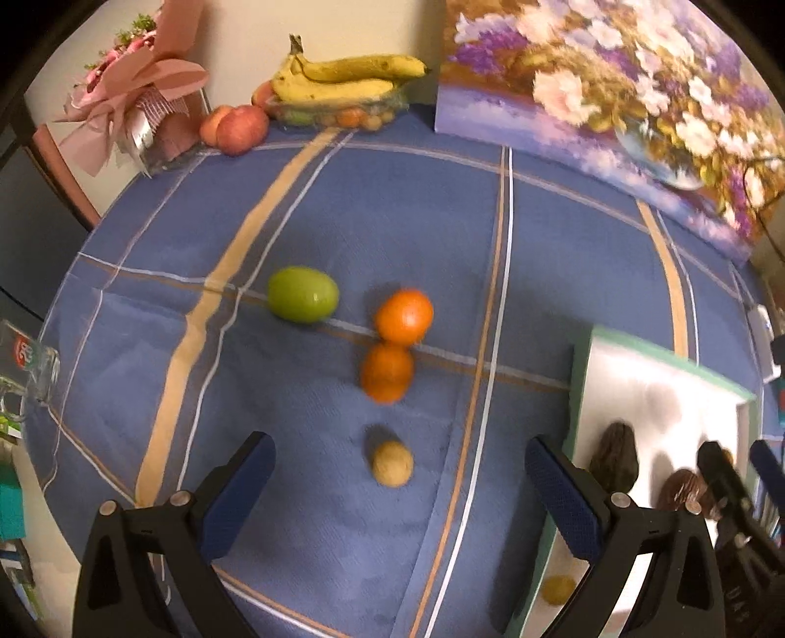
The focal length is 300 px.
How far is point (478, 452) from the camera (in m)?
0.176
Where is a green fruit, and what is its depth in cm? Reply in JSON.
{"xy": [300, 295], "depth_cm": 18.6}
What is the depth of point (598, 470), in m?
0.146
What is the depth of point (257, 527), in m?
0.155
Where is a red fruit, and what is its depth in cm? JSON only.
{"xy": [244, 127], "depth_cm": 27.6}
